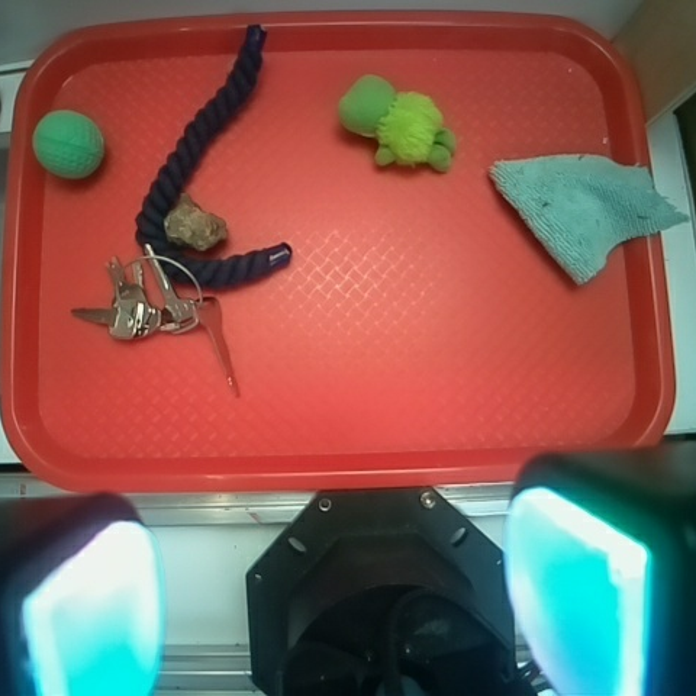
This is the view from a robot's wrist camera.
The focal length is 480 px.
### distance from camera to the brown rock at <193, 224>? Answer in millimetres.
Roughly 276mm from the viewpoint.

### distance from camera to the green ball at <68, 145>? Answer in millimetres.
Roughly 281mm from the viewpoint.

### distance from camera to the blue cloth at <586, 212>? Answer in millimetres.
Roughly 293mm from the viewpoint.

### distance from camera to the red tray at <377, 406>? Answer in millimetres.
Roughly 299mm from the viewpoint.

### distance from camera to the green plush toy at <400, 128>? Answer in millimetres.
Roughly 281mm from the viewpoint.

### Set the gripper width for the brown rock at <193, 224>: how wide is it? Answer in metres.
Around 0.032m, I'd say.

